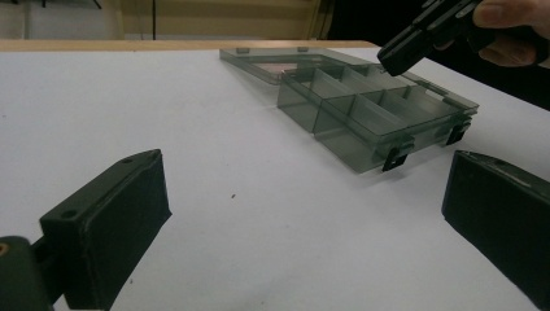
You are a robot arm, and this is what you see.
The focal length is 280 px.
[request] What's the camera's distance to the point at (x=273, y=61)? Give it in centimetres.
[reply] about 42.3 cm
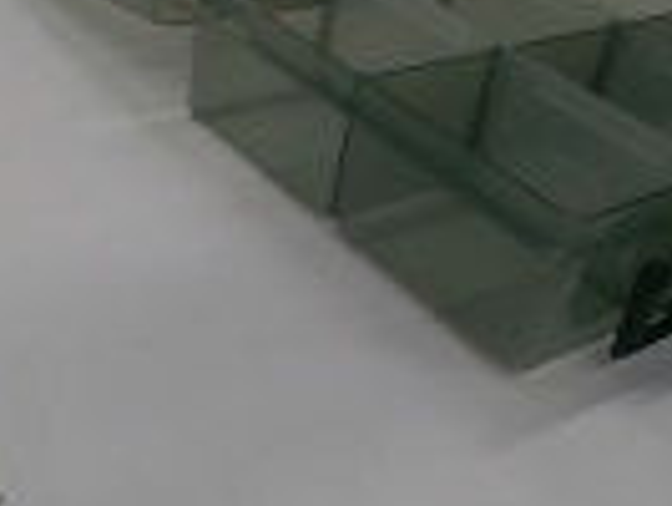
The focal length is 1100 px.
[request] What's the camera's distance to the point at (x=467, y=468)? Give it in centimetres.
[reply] about 21.4 cm
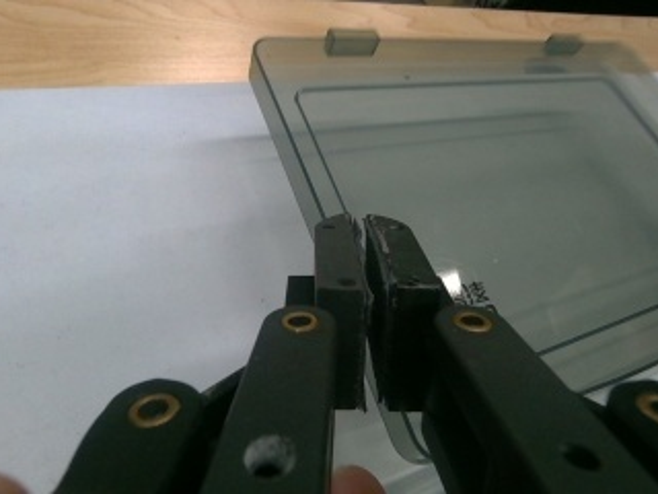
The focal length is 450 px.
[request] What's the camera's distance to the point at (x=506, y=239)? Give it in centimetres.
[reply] about 18.9 cm
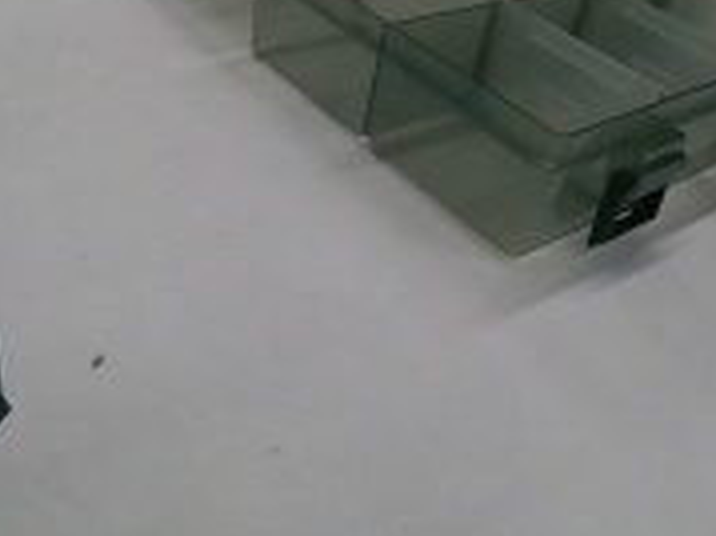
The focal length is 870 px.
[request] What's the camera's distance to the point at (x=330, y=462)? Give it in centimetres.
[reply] about 18.1 cm
